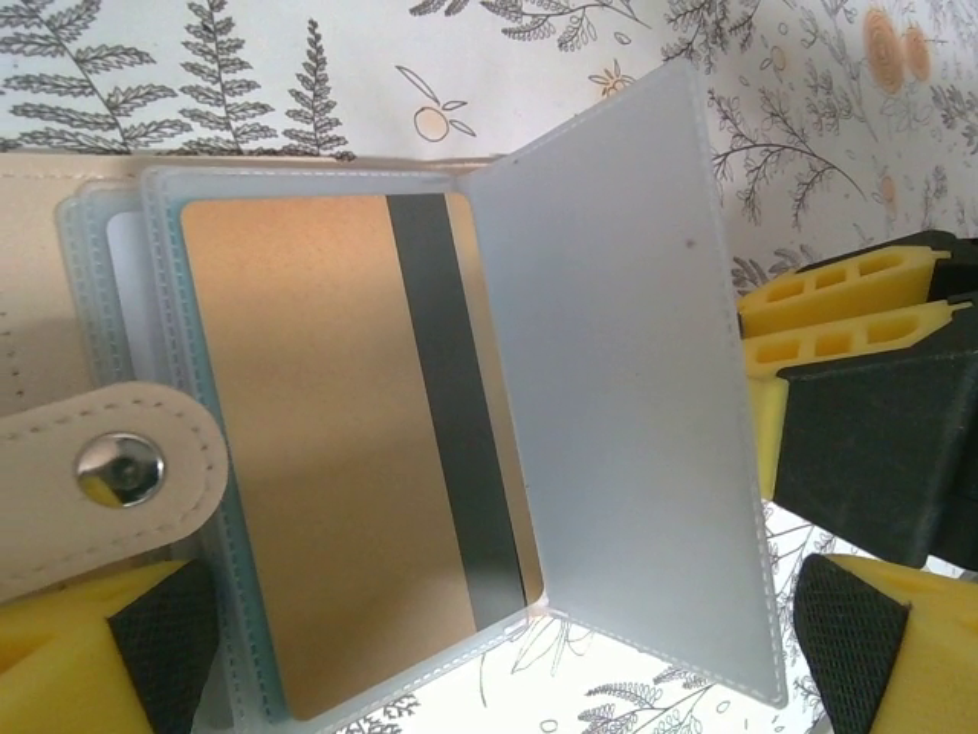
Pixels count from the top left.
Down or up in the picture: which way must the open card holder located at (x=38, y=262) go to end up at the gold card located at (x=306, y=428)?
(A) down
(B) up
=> A
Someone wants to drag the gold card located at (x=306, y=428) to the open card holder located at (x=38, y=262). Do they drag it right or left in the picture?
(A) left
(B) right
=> A
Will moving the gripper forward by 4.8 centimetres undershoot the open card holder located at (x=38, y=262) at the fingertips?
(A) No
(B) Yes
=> A
